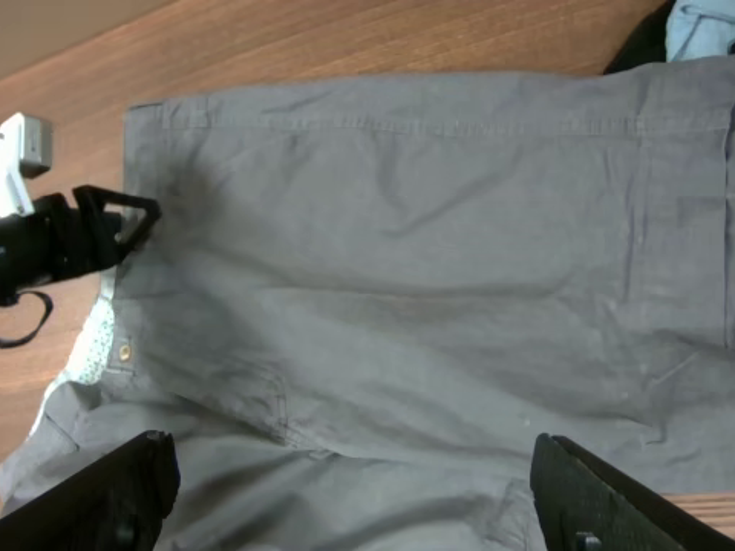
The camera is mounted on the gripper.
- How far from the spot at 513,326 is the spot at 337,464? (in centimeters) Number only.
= 16.3
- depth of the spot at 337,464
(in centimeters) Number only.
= 36.6
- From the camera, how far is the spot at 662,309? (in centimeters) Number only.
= 32.3
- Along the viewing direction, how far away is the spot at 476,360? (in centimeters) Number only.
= 35.1
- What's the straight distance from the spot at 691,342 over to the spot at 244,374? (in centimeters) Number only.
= 31.7
